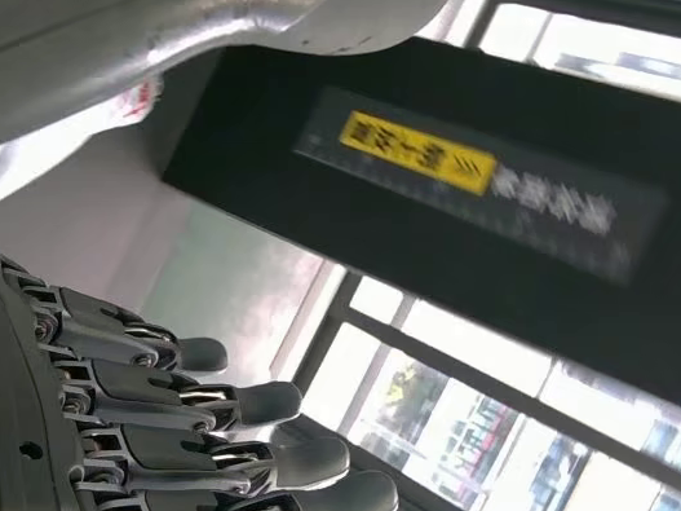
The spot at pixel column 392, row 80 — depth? It's 0.357 m away.
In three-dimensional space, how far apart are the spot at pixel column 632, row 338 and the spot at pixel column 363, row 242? It's about 0.146 m.
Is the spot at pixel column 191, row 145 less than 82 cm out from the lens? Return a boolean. True
